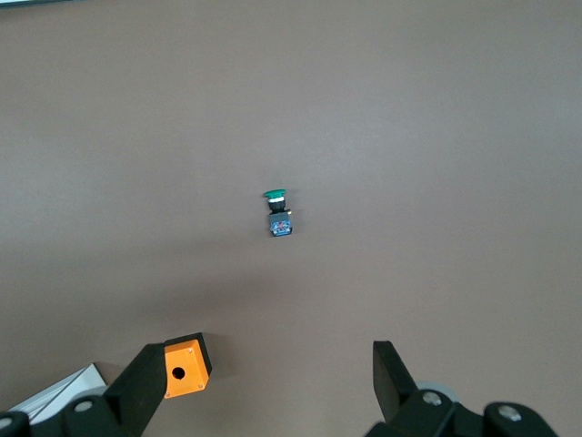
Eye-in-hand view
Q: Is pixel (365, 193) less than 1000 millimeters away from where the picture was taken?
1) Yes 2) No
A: 1
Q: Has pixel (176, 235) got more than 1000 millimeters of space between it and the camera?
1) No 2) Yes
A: 1
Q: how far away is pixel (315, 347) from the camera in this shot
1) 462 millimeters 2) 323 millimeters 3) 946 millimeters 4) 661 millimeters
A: 4
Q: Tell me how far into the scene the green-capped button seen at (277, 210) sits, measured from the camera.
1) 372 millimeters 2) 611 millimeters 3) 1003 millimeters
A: 2
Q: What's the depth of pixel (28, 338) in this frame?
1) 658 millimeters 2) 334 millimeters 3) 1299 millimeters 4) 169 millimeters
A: 1
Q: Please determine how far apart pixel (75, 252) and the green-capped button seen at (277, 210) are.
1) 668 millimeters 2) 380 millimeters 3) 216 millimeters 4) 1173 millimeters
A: 2
